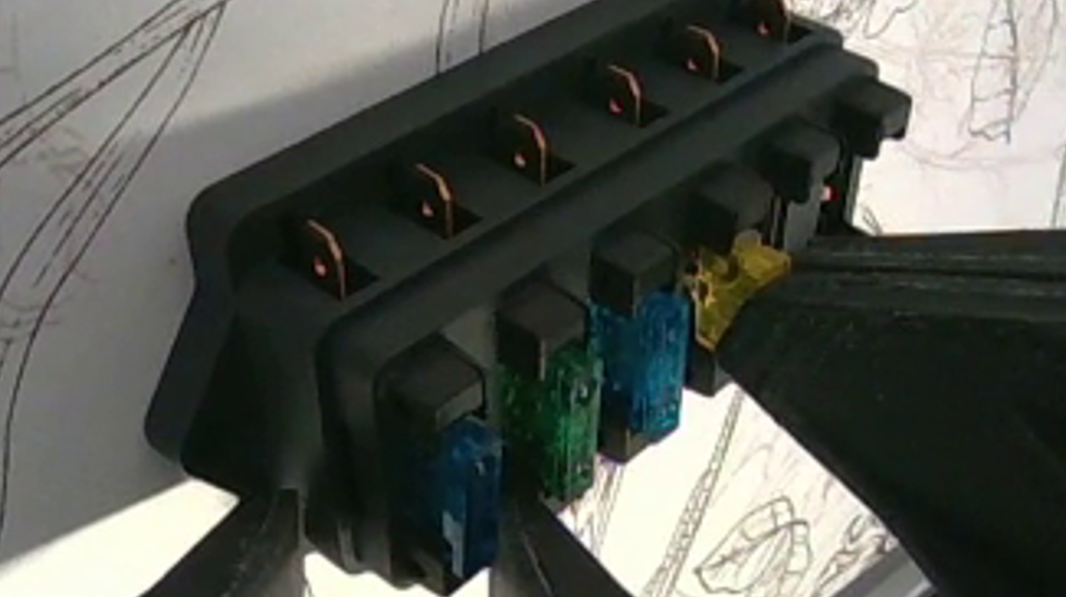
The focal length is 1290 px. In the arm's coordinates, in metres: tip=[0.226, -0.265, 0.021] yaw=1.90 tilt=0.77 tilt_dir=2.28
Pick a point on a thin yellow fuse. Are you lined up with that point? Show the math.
Thin yellow fuse: at (733, 277)
Going straight down, the gripper lands at: (348, 516)
Offset right in the picture ≈ 0.046 m
Offset up in the picture ≈ 0.022 m
Picture right, in the arm's axes = (cos(yaw), sin(yaw)) = (cos(1.90), sin(1.90)) = (-0.323, 0.946)
Picture up, in the arm's axes = (-sin(yaw), cos(yaw)) = (-0.946, -0.323)
Move = offset right * picture right + offset up * picture up = 0.046 * (-0.323, 0.946) + 0.022 * (-0.946, -0.323) = (-0.036, 0.036) m
Goal = tip + move = (0.226, -0.265) + (-0.036, 0.036) = (0.190, -0.229) m
Distance to move = sqrt((-0.036)^2 + 0.036^2) = 0.051 m
Lined up (within 0.02 m)? 0.051 >= 0.02, so no
